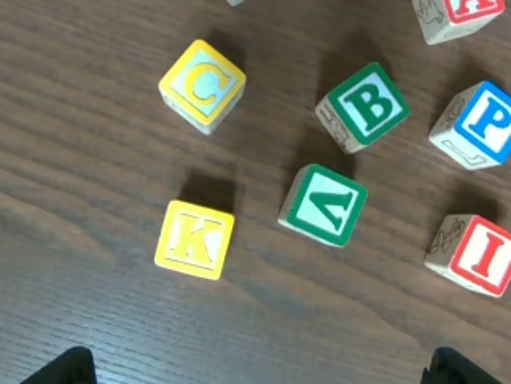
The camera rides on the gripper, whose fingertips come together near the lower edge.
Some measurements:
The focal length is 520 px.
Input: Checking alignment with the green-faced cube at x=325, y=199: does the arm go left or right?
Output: right
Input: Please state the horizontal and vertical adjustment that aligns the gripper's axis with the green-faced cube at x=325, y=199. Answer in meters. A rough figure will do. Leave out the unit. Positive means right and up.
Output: (0.03, -0.03)
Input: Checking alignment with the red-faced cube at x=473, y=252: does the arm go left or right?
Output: right
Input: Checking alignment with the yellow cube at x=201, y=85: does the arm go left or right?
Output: left
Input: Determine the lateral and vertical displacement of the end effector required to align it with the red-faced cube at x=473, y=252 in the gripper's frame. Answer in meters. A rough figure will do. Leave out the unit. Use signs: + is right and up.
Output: (0.10, -0.06)
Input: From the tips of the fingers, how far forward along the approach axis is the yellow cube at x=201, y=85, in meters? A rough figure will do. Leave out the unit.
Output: 0.16
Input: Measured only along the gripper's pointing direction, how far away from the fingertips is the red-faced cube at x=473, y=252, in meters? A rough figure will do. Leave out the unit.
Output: 0.13
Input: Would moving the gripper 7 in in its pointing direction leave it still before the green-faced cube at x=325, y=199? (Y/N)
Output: N
